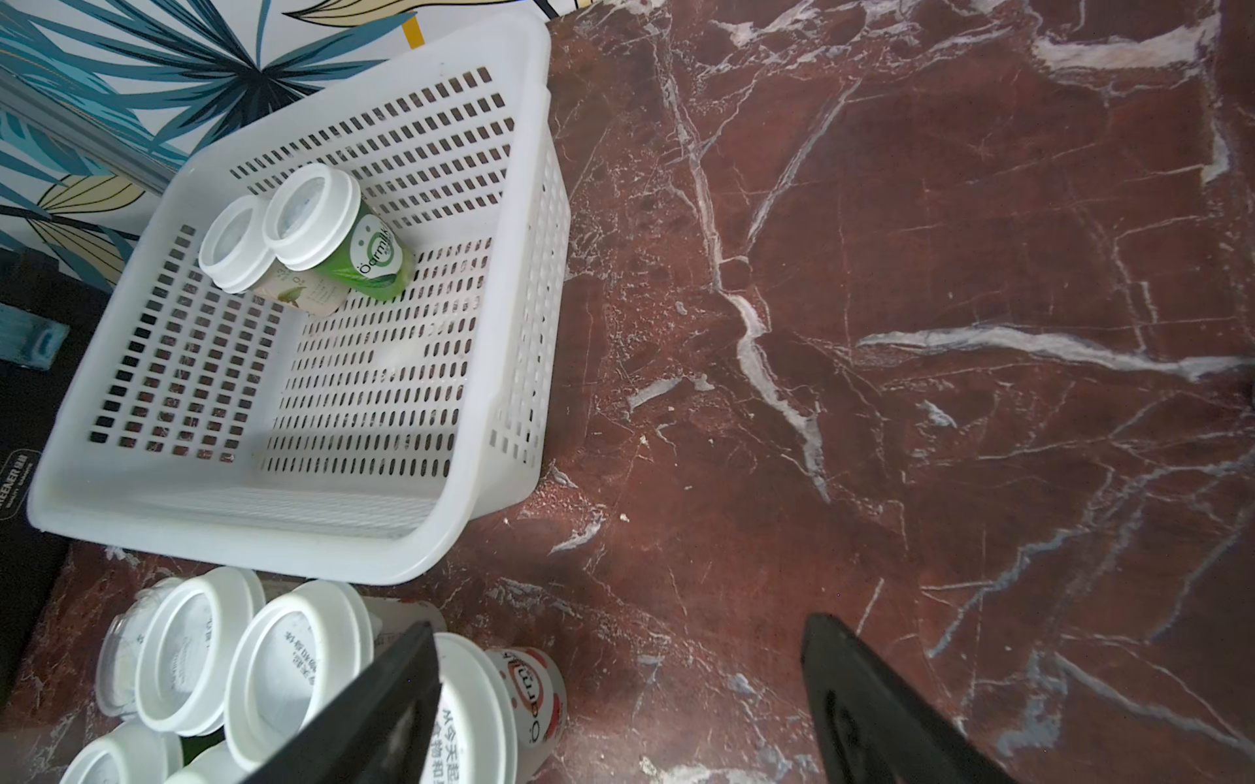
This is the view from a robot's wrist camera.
Prompt: If the hand sits mid-frame, which side of it, left or right, has more room to spare because of the yogurt cup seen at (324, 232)? Answer in JSON.
Response: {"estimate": "right"}

Prompt: In a per-half count of items, which half's total, left or right, does the yogurt cup not add to? Answer in JSON.
Response: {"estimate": "right"}

Prompt: If the pale perforated basket seen at (272, 439) were pushed a little toward the left edge of the frame, would it get farther from the centre? Answer in JSON.
Response: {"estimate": "yes"}

